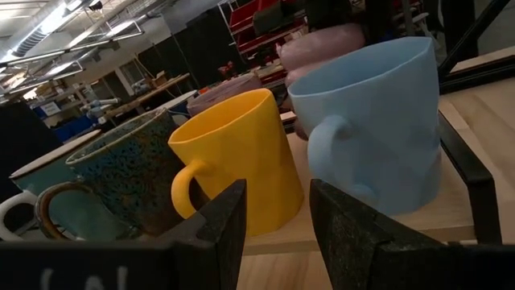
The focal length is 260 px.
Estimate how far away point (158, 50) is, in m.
4.594
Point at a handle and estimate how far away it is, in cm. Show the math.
Position in the image: (181, 200)
Edge pixels: (179, 214), (193, 161)
Size in the image = √((193 - 179)² + (214 - 161)²) = 55 px
Physical size ≈ 3.7 cm
Distance = focal length · physical size / size in the image = 260 · 3.7 / 55 = 17.5 cm
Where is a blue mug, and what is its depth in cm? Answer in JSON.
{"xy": [365, 99], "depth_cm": 13.7}
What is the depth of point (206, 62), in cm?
413.0
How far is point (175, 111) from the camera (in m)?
0.292
